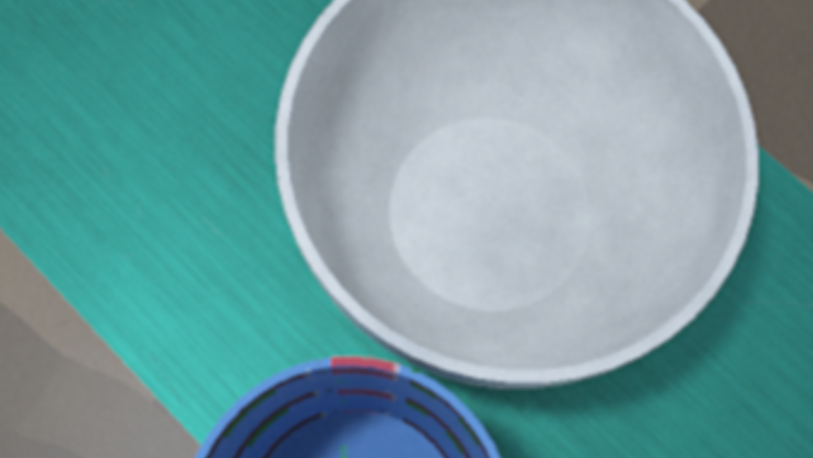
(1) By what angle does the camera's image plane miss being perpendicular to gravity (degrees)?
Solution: ~16°
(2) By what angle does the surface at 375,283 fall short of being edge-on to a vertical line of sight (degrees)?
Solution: ~37°
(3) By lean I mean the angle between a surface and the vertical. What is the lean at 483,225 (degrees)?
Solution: ~90°
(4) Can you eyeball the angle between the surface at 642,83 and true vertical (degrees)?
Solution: ~21°
